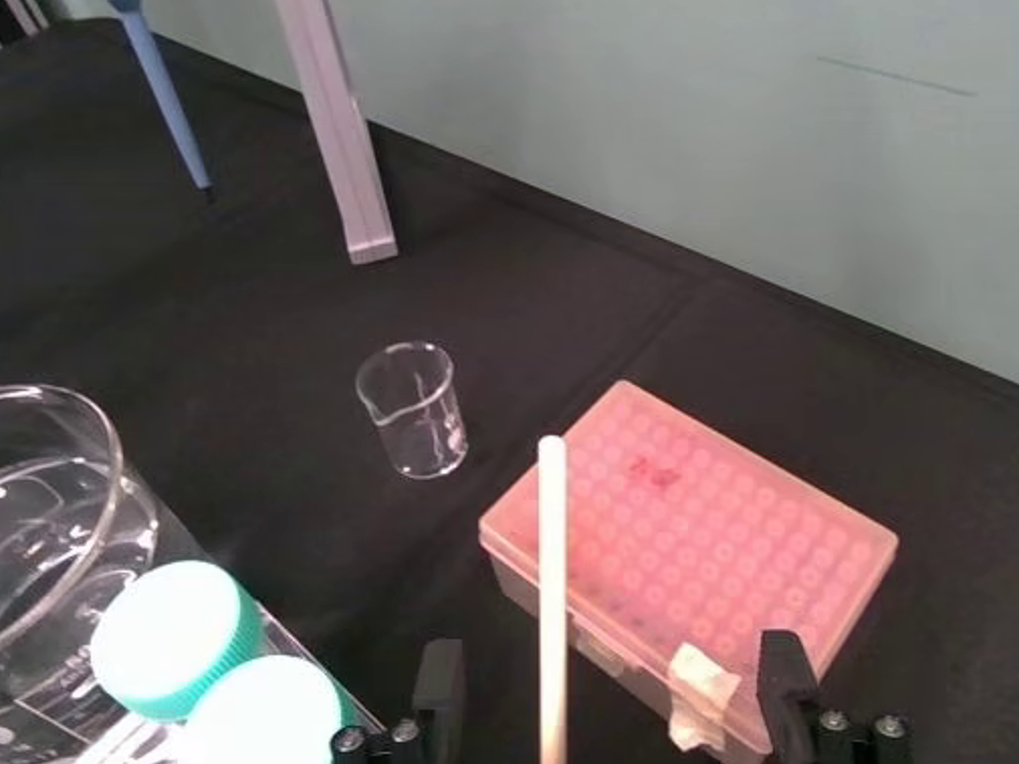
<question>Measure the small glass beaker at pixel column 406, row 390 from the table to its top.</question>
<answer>I'd say 5.1cm.</answer>
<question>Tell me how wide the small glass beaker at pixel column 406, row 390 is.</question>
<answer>3.4cm wide.</answer>
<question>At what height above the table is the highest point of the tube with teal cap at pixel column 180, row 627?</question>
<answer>Its top is 12.5cm up.</answer>
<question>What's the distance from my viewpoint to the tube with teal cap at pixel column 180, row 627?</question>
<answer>The tube with teal cap at pixel column 180, row 627 sits about 17.8cm away.</answer>
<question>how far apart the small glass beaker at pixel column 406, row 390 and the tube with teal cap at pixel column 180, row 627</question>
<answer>It's about 17.2cm.</answer>
